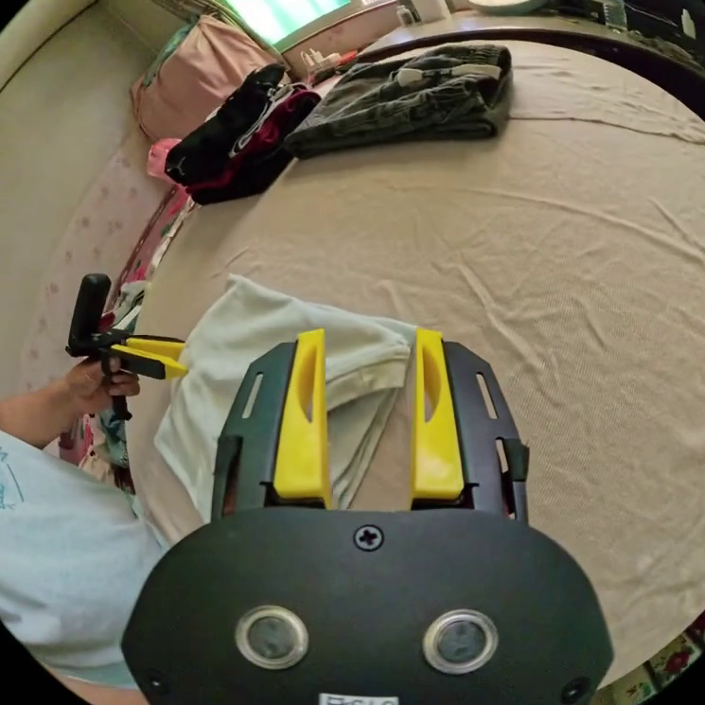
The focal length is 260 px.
Query: Estimate how far from the lens the point at x=204, y=140 is.
Options: 34.2 centimetres | 55.8 centimetres | 149.0 centimetres | 91.2 centimetres
Result: 34.2 centimetres
Query: Distance from camera: which is greater, the point at x=273, y=316 or the point at x=545, y=391?
Options: the point at x=273, y=316 | the point at x=545, y=391
Result: the point at x=273, y=316
Query: Guess how far the point at x=189, y=413 is from the lens.
Options: 84.9 centimetres | 50.4 centimetres | 17.8 centimetres | 29.9 centimetres
Result: 29.9 centimetres
Query: How far does the camera sit from the point at x=236, y=183?
Options: 28.2 centimetres | 18.8 centimetres | 42.2 centimetres
Result: 42.2 centimetres
Query: Measure how far the point at x=204, y=140 and the point at x=290, y=270 are from each other.
Options: 319.9 centimetres | 72.6 centimetres | 152.4 centimetres | 34.6 centimetres
Result: 34.6 centimetres
Query: Quick one: depth of the point at x=290, y=270?
Options: 30.2 centimetres | 19.3 centimetres
Result: 30.2 centimetres
